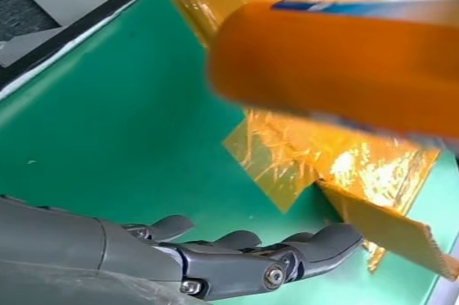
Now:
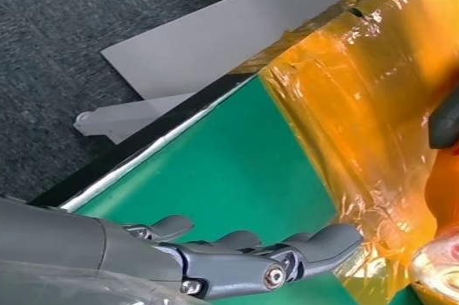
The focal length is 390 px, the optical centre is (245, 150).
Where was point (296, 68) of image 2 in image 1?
out of view
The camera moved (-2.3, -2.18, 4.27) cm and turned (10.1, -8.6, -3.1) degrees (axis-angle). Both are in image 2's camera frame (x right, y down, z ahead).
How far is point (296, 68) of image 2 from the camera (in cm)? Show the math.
In image 1: out of view, so can't triangulate
Estimated depth ~ 31.7 cm
